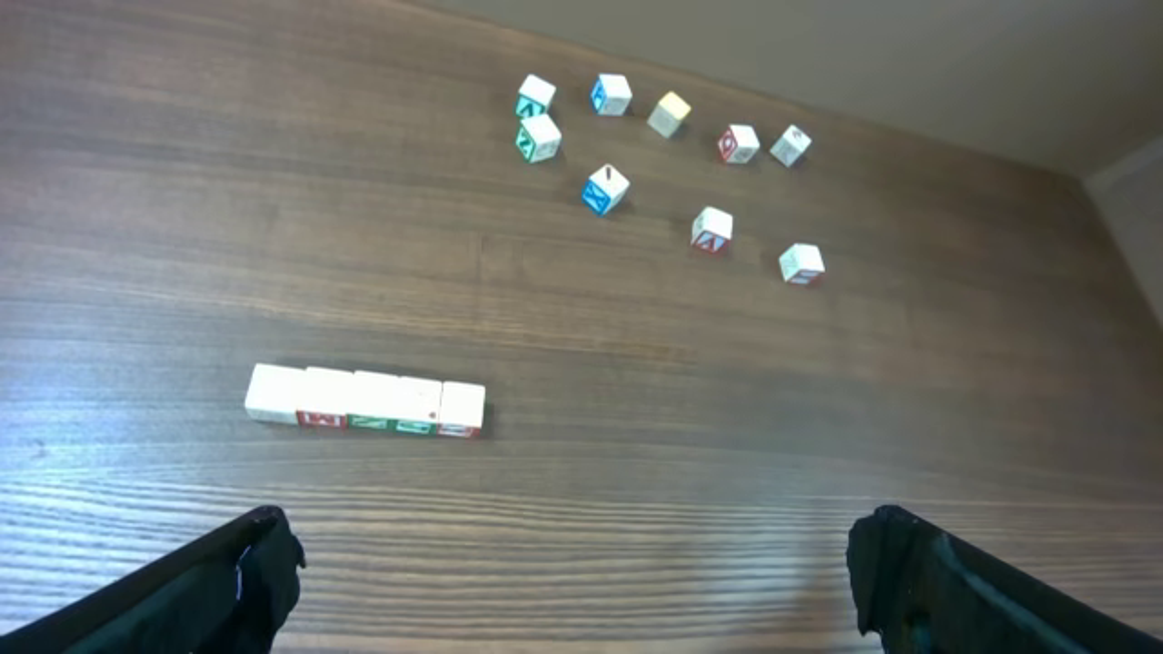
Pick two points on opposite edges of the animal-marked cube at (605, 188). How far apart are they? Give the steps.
Physical size ≈ 4.2 cm
Endpoints: (589, 205), (621, 173)
Size in the image = √((621 − 589)² + (205 − 173)²) = 45 px
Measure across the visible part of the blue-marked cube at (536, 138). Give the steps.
Physical size ≈ 4.2 cm
Endpoints: (516, 145), (558, 131)
Size in the image = √((558 − 516)² + (145 − 131)²) = 44 px
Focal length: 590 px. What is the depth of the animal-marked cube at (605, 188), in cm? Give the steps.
Depth = focal length × physical size / size in the image = 590 × 4.2 / 45 = 55.1 cm
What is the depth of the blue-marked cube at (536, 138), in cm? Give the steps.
Depth = focal length × physical size / size in the image = 590 × 4.2 / 44 = 56.3 cm
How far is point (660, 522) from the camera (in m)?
0.455
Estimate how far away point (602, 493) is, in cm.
45.0
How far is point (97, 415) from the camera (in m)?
0.365
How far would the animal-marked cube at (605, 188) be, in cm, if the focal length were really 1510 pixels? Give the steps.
Depth = focal length × physical size / size in the image = 1510 × 4.2 / 45 = 140.9 cm
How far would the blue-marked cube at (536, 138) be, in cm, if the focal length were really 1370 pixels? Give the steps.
Depth = focal length × physical size / size in the image = 1370 × 4.2 / 44 = 130.8 cm
